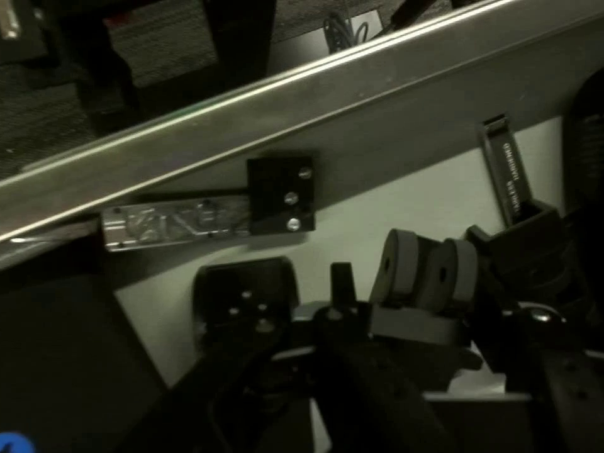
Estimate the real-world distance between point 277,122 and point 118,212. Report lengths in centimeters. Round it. 9 cm
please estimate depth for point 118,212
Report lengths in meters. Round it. 0.20 m
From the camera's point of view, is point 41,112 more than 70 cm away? Yes
